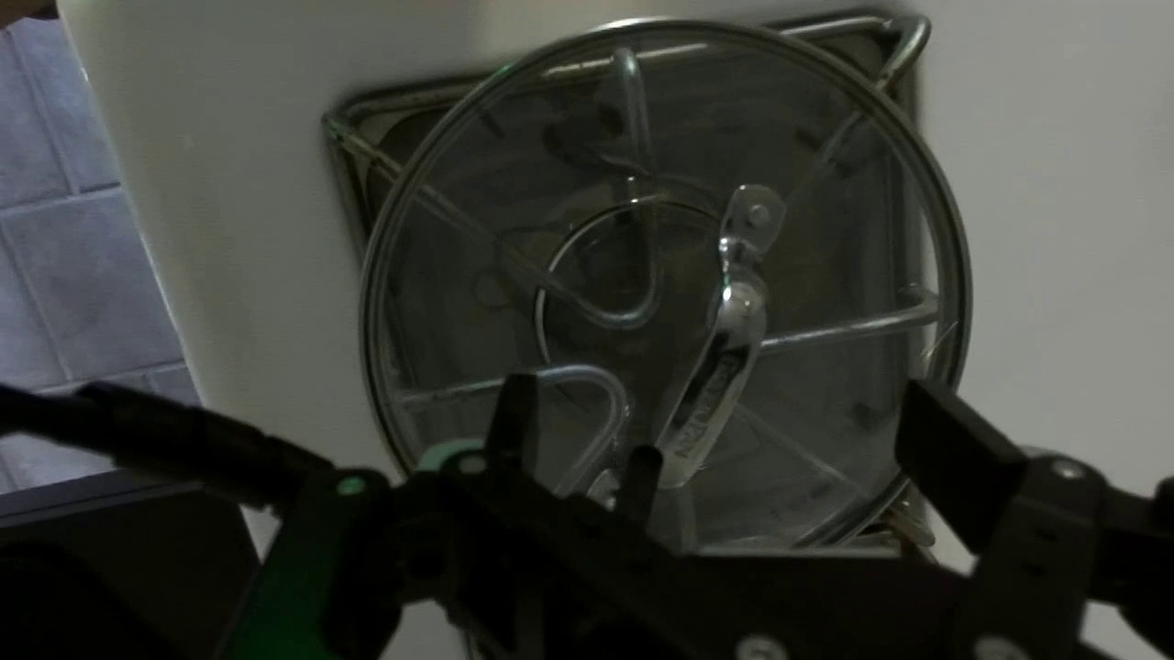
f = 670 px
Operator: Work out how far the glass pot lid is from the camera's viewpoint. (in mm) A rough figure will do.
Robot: 255 millimeters
